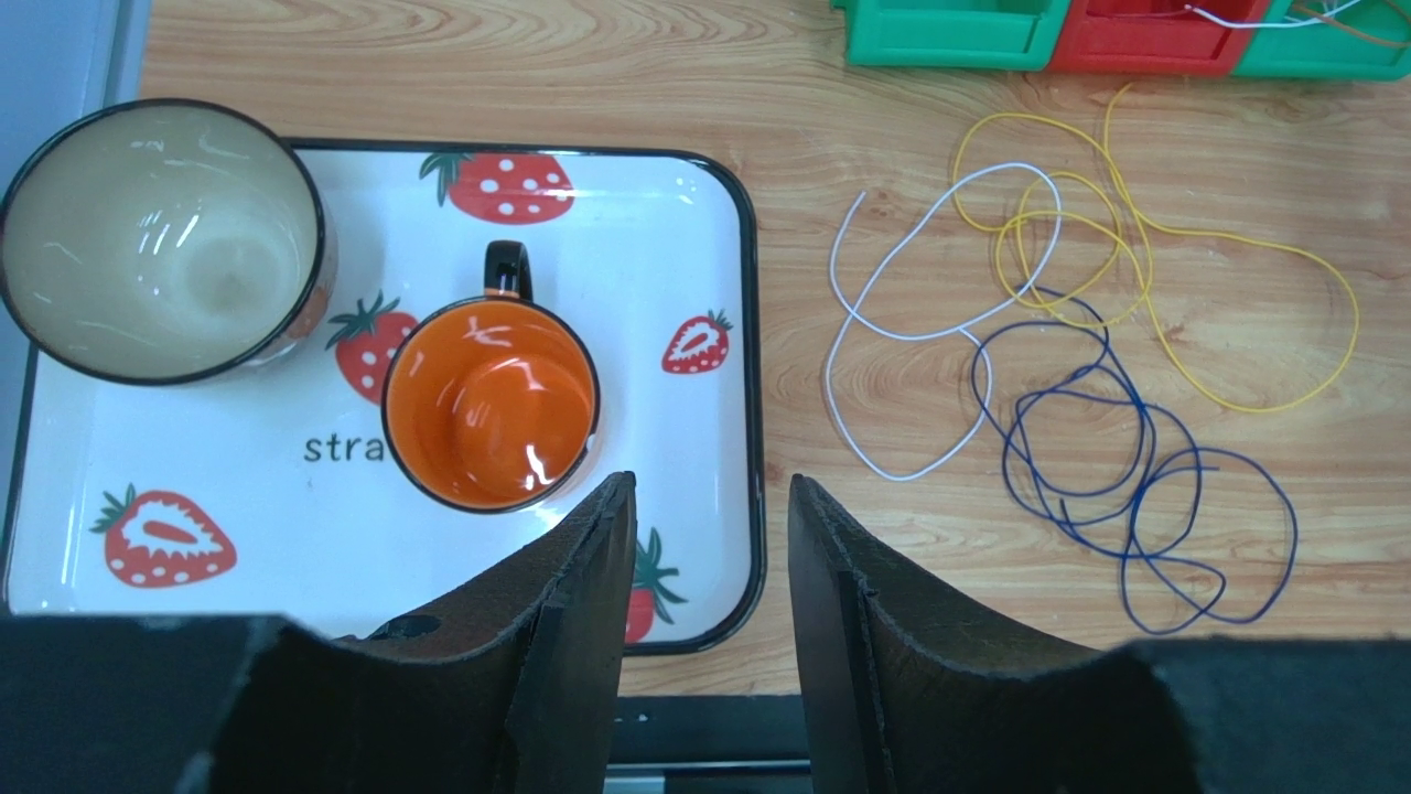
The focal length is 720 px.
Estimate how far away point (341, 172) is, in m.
0.38
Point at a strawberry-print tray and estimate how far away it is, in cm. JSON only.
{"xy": [213, 497], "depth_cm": 35.2}
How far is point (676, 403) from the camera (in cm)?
38.5
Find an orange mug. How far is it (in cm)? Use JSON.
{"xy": [492, 395], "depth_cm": 36.8}
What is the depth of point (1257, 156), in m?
0.46
